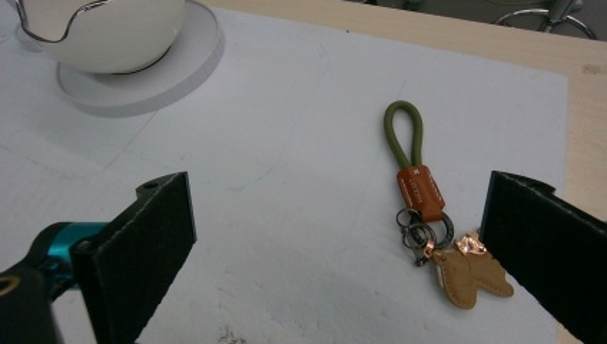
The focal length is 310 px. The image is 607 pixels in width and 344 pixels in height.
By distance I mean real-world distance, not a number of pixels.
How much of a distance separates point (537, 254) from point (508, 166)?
176 mm

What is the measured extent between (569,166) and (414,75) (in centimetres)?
13.9

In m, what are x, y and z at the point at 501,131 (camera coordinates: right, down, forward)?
(0.153, -0.031, 0.238)

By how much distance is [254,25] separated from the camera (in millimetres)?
334

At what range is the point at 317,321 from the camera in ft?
0.60

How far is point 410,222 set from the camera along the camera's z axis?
0.660 feet

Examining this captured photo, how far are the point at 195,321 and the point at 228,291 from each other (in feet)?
0.08

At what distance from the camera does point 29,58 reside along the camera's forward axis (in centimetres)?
34.5

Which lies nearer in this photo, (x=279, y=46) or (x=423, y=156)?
(x=423, y=156)

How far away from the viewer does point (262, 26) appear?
332mm

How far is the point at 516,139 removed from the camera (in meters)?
0.23

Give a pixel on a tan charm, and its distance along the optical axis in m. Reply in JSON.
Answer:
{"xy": [458, 278], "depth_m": 0.181}

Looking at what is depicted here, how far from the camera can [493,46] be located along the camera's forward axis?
1.019ft

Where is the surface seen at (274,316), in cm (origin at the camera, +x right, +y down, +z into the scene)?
(-1.8, 8.7, 18.7)

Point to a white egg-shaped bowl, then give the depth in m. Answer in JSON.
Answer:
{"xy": [100, 33], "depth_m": 0.230}

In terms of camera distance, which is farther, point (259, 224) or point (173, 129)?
point (173, 129)

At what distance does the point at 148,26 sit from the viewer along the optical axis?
0.25 meters

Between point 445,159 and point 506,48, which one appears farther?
point 506,48

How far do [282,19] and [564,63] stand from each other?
279mm
